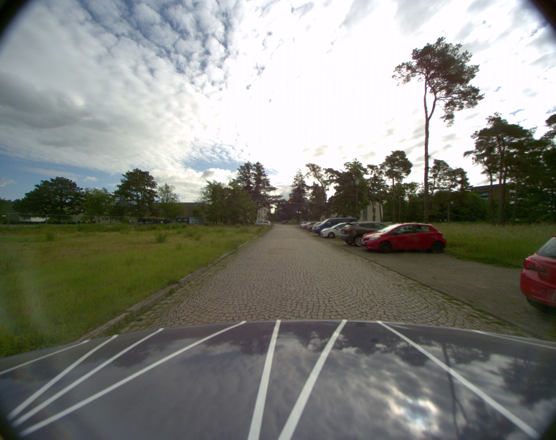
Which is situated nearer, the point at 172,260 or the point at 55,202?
the point at 172,260

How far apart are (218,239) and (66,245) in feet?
30.1

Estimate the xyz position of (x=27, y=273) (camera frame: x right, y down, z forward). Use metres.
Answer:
(-7.75, 1.56, 6.01)

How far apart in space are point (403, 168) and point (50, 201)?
4098 inches

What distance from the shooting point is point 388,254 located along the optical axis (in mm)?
9508

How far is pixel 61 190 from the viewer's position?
67.5 metres

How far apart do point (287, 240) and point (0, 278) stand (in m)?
13.4

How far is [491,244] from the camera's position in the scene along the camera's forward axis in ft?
26.2

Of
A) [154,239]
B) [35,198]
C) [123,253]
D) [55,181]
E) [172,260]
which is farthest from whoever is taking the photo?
[55,181]

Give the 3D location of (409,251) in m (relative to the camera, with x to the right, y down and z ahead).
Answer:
(6.34, 1.43, 9.48)

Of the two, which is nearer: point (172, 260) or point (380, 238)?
point (172, 260)

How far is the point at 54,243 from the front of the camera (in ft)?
41.1

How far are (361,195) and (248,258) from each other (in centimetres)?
5075

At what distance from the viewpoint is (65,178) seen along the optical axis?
70880 millimetres

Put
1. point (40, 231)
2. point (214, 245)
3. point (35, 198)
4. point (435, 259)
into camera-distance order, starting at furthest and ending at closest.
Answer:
1. point (35, 198)
2. point (40, 231)
3. point (214, 245)
4. point (435, 259)

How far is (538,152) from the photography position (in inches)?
1332

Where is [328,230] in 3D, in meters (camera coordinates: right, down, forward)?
(4.76, 0.83, 18.74)

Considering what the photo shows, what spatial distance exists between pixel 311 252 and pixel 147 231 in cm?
2111

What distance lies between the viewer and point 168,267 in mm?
6080

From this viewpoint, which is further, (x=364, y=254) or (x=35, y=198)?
(x=35, y=198)

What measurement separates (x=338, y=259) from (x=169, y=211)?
73969mm

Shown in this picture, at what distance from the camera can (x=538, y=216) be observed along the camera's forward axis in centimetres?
7037

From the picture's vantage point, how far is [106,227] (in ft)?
66.9
